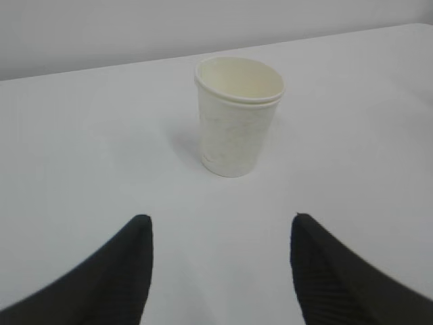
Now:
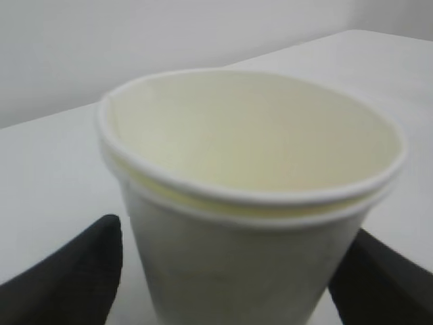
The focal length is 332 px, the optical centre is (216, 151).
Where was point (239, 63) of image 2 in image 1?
[298, 41]
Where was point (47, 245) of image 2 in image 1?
[161, 118]
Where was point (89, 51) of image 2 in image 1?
[195, 21]
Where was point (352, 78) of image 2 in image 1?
[378, 66]
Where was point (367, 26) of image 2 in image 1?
out of view
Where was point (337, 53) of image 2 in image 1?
[385, 44]
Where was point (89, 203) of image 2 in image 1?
[180, 106]
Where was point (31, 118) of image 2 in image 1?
[156, 58]
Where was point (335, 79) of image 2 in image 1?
[364, 65]
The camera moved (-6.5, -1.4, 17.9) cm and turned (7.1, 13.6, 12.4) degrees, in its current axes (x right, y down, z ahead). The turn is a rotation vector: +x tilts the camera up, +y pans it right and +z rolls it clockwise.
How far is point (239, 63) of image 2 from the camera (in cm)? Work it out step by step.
Same point in image 1: (298, 41)
Lens distortion: small
Corrected for the turn = (298, 41) rotated by (-7.1, -13.6, -12.4) degrees = (197, 81)
Shift in x = 197 - 239 = -42 px
Pixels from centre = 197 - 216 = -19 px
Depth = (focal length · move right - pixels from centre · move ahead) / shift = (332 · (-6.5) - (-19) · 17.9) / (-42) = (-2158 - (-340.1)) / (-42) = -1817.9 / (-42) = 43.3 cm
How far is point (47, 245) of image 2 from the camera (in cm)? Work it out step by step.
Same point in image 1: (161, 118)
Lens distortion: small
Corrected for the turn = (161, 118) rotated by (-7.1, -13.6, -12.4) degrees = (74, 181)
Shift in y = 181 - 245 = -64 px
Pixels from centre = 181 - 151 = 30 px
Depth = (focal length · move down - pixels from centre · move ahead) / shift = (332 · (-1.4) - 30 · 17.9) / (-64) = (-464.8 - 537) / (-64) = -1001.8 / (-64) = 15.7 cm
